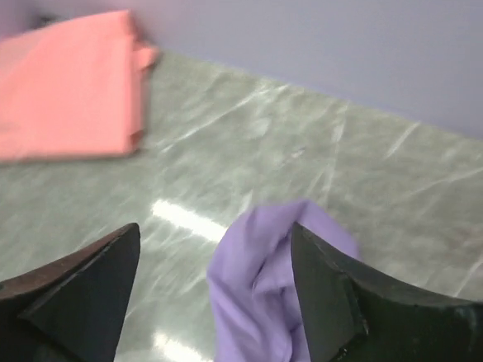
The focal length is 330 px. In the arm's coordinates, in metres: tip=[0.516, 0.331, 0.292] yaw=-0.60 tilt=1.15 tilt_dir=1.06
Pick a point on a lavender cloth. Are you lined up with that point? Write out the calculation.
Lavender cloth: at (262, 355)
Going straight down, the gripper lands at: (265, 263)
Gap right in the picture ≈ -0.007 m
Gap up in the picture ≈ -0.108 m
Picture right, in the arm's axes = (cos(yaw), sin(yaw)) = (cos(-0.60), sin(-0.60)) = (0.825, -0.565)
Picture up, in the arm's axes = (-sin(yaw), cos(yaw)) = (0.565, 0.825)
Move = gap right · picture right + gap up · picture up = -0.007 · (0.825, -0.565) + (-0.108) · (0.565, 0.825) = (-0.067, -0.085) m
Target = tip + move = (0.516, 0.331) + (-0.067, -0.085) = (0.449, 0.246) m
Distance to move = √((-0.067)² + (-0.085)²) = 0.108 m
Lined up (within 0.02 m)? 0.108 ≥ 0.02, so no
